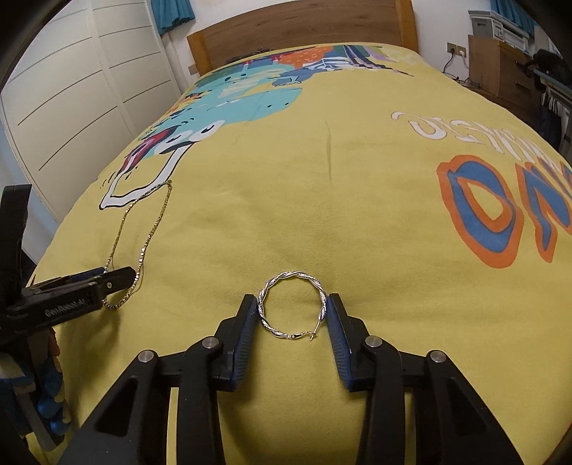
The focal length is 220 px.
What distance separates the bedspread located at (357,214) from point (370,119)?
Looks like 0.172 m.
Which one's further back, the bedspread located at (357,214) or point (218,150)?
Point (218,150), I'd say.
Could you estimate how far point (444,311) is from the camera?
Roughly 0.084 m from the viewpoint.
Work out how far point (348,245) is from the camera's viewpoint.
It's about 0.119 m away.
